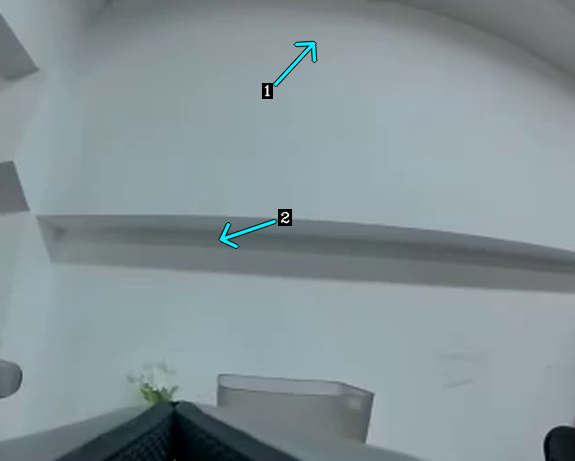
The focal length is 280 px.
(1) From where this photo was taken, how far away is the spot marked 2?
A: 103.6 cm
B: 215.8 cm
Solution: A
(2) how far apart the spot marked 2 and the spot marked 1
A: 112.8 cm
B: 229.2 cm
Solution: A
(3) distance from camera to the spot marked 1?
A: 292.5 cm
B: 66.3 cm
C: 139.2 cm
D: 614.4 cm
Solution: C
